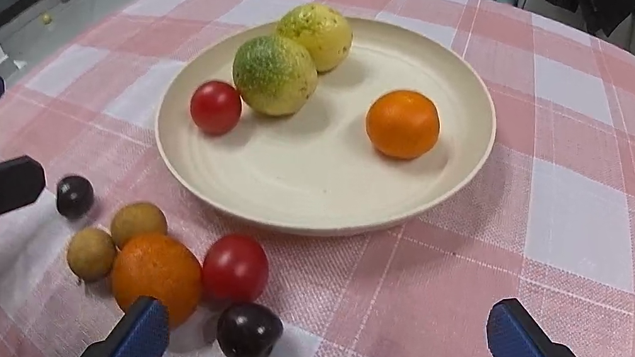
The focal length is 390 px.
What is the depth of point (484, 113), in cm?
21.8
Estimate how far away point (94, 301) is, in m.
0.164
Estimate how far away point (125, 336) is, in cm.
8.1
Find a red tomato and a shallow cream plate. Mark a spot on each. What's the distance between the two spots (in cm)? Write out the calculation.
Red tomato: pixel (214, 102), depth ≈ 21.4 cm
Shallow cream plate: pixel (308, 174), depth ≈ 21.3 cm
Offset across the image ≈ 7.0 cm
Depth offset = 21.4 - 21.3 = 0.1 cm
Straight-line distance = √(offset across the image² + depth offset²) = √(7.0² + 0.1²) = 7.0 cm
